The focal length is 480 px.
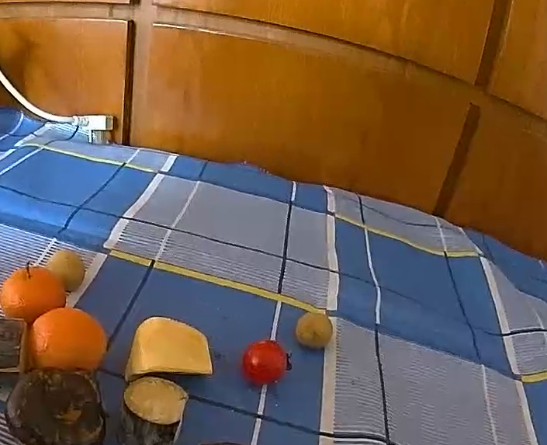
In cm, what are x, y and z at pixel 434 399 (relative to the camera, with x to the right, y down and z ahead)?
(11.5, 11.1, 29.6)

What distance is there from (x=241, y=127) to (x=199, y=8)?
0.146 meters

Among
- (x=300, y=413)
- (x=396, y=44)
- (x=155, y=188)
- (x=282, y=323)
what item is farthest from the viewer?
(x=396, y=44)

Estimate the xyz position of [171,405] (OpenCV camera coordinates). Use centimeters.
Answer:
(-4.7, 8.6, 21.1)

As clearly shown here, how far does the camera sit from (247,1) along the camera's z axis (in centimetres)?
48.1

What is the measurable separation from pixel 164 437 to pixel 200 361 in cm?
5.5

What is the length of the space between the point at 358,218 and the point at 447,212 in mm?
158

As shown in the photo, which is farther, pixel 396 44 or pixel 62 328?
pixel 396 44

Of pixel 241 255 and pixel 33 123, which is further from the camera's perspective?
pixel 33 123

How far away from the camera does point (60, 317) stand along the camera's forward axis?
22.2 cm

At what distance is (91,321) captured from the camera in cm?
22.9

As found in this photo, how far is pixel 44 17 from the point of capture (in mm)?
489

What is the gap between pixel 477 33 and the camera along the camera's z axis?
47.9 cm

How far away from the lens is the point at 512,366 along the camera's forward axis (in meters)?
0.356

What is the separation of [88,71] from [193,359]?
41.0 cm

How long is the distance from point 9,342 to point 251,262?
0.206m

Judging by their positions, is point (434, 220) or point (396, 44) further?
point (434, 220)

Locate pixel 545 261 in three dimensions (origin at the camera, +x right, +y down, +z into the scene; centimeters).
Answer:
(38.7, 2.9, 59.1)

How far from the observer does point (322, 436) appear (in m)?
0.246

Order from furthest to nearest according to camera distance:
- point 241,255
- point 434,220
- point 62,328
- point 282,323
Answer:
point 434,220
point 241,255
point 282,323
point 62,328

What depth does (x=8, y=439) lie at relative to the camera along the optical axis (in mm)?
185

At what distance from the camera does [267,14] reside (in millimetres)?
487

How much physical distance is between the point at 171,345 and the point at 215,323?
0.062 meters
